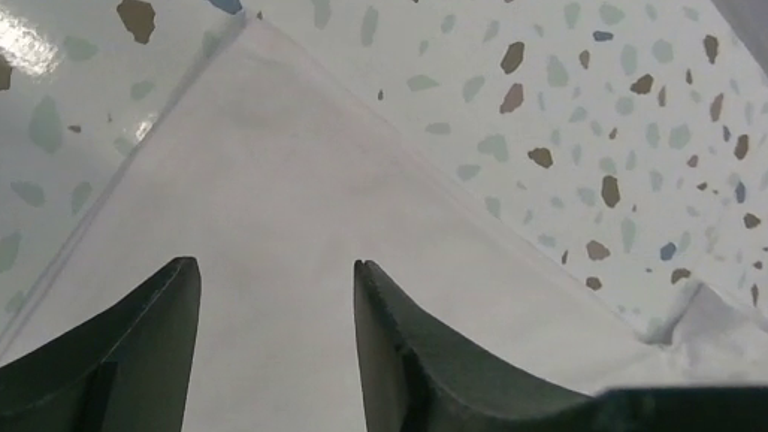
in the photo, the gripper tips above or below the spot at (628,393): above
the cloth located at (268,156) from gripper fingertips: 5.1 inches
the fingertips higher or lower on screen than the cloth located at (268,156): lower
